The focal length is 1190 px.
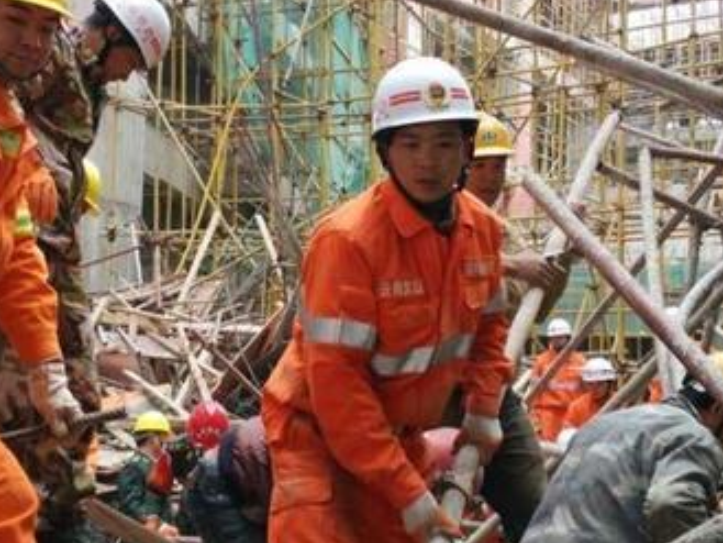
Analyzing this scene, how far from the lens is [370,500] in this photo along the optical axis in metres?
3.15

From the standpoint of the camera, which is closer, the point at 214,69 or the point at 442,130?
the point at 442,130

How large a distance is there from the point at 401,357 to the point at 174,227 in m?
14.6

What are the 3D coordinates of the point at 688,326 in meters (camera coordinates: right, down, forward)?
(1.13, 0.19, 4.12)

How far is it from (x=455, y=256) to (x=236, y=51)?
12271mm

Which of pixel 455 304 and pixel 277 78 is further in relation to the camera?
pixel 277 78

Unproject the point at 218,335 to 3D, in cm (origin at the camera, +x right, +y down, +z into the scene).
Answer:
(-121, 54, 1004)

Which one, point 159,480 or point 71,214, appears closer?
point 71,214

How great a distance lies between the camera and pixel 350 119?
45.6ft

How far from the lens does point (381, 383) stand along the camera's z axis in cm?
312

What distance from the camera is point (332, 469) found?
3.12 m

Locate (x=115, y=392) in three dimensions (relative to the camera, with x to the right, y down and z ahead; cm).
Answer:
(-179, 88, 862)

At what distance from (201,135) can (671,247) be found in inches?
232

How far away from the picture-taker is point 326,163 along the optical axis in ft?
44.9

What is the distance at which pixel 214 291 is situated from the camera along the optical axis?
12.6m

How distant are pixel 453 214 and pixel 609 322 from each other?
970 cm

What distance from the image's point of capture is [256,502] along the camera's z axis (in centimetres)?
373

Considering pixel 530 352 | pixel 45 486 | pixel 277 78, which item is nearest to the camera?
pixel 45 486

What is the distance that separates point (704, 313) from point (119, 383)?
18.8 feet

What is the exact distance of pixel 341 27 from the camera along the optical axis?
17070 mm

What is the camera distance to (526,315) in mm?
3713

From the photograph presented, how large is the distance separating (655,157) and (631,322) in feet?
25.5

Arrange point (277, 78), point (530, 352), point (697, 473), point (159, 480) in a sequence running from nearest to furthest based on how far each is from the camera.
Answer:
point (697, 473) < point (159, 480) < point (530, 352) < point (277, 78)
